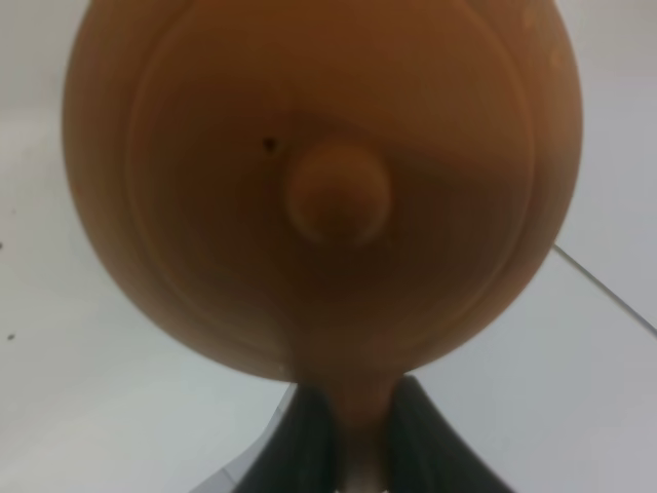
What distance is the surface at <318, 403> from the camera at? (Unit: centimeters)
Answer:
I'd say 10.4 centimeters.
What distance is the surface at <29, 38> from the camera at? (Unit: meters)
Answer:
0.163 meters.
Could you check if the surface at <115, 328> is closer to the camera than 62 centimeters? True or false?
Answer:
true
